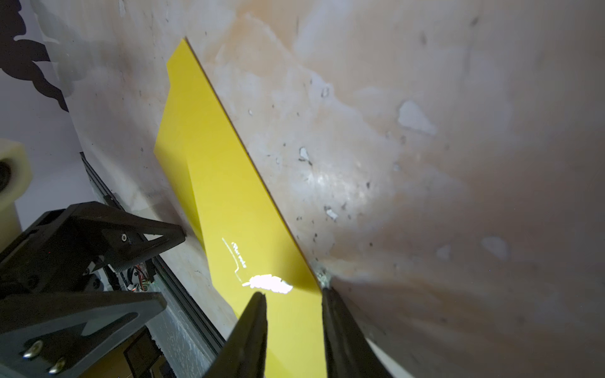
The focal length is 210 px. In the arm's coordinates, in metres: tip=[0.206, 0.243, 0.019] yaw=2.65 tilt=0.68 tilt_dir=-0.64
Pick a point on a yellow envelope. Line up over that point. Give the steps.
Yellow envelope: at (253, 252)
Spot straight below the gripper: (309, 288)
Gap right in the picture ≈ -0.041 m
Gap up in the picture ≈ 0.000 m
Picture right, in the arm's axes = (cos(yaw), sin(yaw)) = (cos(2.65), sin(2.65)) = (-0.882, 0.472)
Picture up, in the arm's axes = (-sin(yaw), cos(yaw)) = (-0.472, -0.882)
Move = gap right * picture right + gap up * picture up = -0.041 * (-0.882, 0.472) + 0.000 * (-0.472, -0.882) = (0.036, -0.019) m
Target = tip + move = (0.206, 0.243) + (0.036, -0.019) = (0.242, 0.224) m
Distance to move = sqrt(0.036^2 + (-0.019)^2) = 0.041 m
Already lined up (within 0.02 m)? 0.041 >= 0.02, so no
